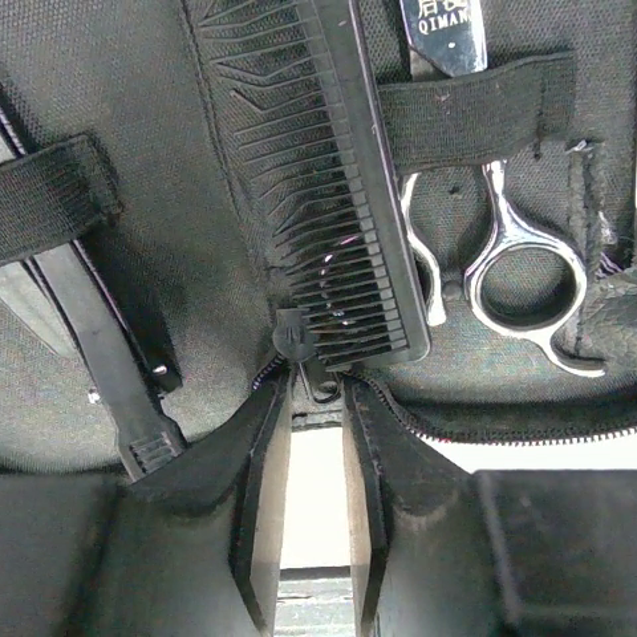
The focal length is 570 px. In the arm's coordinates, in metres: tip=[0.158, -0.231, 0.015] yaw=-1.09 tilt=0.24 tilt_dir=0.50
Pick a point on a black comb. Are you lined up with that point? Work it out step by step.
Black comb: at (309, 151)
Where the gripper would land: (311, 390)
Gap right in the picture ≈ 0.000 m
Gap up in the picture ≈ 0.067 m
Picture right, in the arm's axes = (cos(yaw), sin(yaw)) = (cos(-1.09), sin(-1.09)) = (0.462, -0.887)
Picture up, in the arm's axes = (-sin(yaw), cos(yaw)) = (0.887, 0.462)
Move = gap right × picture right + gap up × picture up = 0.000 × (0.462, -0.887) + 0.067 × (0.887, 0.462) = (0.059, 0.031) m
Goal = tip + move = (0.158, -0.231) + (0.059, 0.031) = (0.217, -0.200) m
Length of the move = √(0.059² + 0.031²) = 0.067 m
Lined up (within 0.02 m)? 0.067 ≥ 0.02, so no
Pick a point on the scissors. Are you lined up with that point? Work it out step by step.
Scissors: at (458, 29)
Where the gripper would land: (311, 390)
Gap right in the picture ≈ 0.024 m
Gap up in the picture ≈ 0.087 m
Picture right, in the arm's axes = (cos(yaw), sin(yaw)) = (cos(-1.09), sin(-1.09)) = (0.462, -0.887)
Picture up, in the arm's axes = (-sin(yaw), cos(yaw)) = (0.887, 0.462)
Move = gap right × picture right + gap up × picture up = 0.024 × (0.462, -0.887) + 0.087 × (0.887, 0.462) = (0.088, 0.019) m
Goal = tip + move = (0.158, -0.231) + (0.088, 0.019) = (0.246, -0.212) m
Length of the move = √(0.088² + 0.019²) = 0.090 m
Lined up (within 0.02 m)? 0.090 ≥ 0.02, so no
